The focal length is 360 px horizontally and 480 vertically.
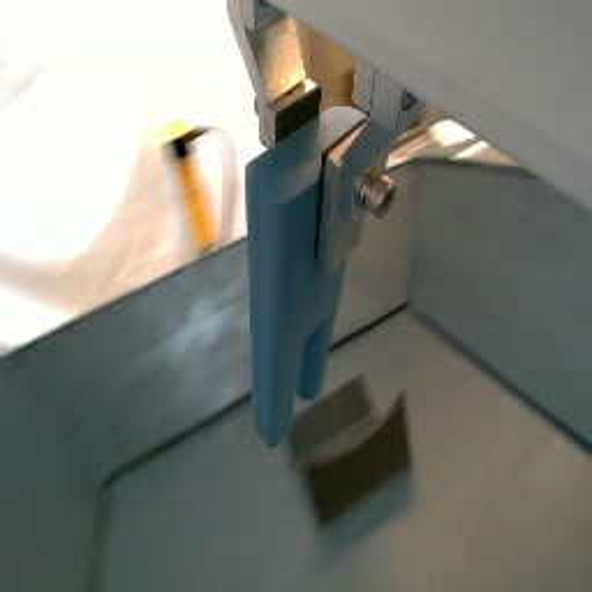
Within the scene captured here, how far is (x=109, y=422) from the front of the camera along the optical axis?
0.54 metres

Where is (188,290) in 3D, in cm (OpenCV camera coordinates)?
(-17.0, -1.1, 61.2)

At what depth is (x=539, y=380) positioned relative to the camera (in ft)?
1.32

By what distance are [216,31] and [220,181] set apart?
0.641 ft

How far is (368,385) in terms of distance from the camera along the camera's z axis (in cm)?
51.9

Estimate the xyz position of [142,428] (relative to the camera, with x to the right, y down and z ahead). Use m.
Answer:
(-0.219, 0.146, 0.538)

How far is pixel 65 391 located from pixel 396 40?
24.22 inches

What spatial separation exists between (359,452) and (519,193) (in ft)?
1.17

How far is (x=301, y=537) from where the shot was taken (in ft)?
1.24

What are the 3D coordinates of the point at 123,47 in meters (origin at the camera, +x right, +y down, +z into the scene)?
(-0.278, -0.317, 0.603)

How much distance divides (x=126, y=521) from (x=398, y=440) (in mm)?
351

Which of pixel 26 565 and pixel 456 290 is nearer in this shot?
pixel 26 565

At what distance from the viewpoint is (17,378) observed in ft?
1.79

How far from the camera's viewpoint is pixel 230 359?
58.1cm

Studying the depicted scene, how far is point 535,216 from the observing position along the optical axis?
1.525 feet

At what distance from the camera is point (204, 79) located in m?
0.65

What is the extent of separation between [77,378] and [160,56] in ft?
1.40

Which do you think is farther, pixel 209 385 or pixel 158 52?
pixel 158 52

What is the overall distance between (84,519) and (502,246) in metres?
0.63

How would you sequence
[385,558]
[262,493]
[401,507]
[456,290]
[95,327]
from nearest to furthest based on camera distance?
[385,558] < [401,507] < [262,493] < [456,290] < [95,327]

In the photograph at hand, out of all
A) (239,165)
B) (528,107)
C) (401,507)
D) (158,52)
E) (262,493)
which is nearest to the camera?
(528,107)

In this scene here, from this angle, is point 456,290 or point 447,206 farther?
point 447,206

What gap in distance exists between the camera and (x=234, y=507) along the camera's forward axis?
1.409 feet
